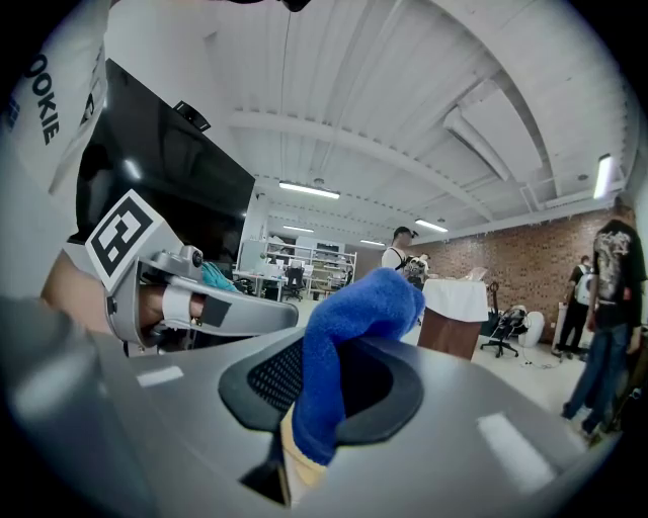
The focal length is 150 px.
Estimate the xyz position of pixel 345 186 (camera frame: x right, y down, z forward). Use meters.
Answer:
(0.465, -1.533, 3.246)

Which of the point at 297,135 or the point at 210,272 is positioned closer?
the point at 210,272

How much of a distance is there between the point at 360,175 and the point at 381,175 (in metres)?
0.391

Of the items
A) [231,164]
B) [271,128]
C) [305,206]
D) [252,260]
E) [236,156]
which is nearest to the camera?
[231,164]

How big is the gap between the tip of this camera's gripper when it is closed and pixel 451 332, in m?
1.127

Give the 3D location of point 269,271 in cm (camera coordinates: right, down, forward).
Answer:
(-106.0, 32.4, 282.6)

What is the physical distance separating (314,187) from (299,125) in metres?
1.163

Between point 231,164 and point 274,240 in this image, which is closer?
point 231,164

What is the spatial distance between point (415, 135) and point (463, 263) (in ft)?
12.223

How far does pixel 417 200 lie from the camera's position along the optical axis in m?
3.193

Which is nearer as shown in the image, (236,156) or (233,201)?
(233,201)

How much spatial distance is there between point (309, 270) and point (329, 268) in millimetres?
661

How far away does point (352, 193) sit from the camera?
11.492ft

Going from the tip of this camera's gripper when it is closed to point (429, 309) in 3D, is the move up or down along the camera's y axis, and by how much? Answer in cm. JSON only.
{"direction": "down", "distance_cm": 32.1}

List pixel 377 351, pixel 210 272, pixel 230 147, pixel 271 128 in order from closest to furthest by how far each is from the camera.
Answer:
pixel 377 351, pixel 210 272, pixel 271 128, pixel 230 147

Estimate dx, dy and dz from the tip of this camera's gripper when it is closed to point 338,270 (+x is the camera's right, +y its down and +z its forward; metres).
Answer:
(0.453, 0.465, 4.842)

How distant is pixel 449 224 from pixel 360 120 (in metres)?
3.951

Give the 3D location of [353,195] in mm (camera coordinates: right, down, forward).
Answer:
(707, -1452, 3575)

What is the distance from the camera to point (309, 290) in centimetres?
492.0

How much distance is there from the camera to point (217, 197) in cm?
86.2

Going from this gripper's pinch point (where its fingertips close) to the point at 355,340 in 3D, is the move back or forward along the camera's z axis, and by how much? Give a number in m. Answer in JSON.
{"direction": "back", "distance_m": 0.031}

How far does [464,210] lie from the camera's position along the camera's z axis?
296.1cm

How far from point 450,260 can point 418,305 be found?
5.255m

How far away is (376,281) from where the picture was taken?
0.089 meters

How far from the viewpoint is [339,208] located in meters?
4.379

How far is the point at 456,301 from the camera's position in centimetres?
74.5

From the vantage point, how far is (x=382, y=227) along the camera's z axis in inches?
202.85
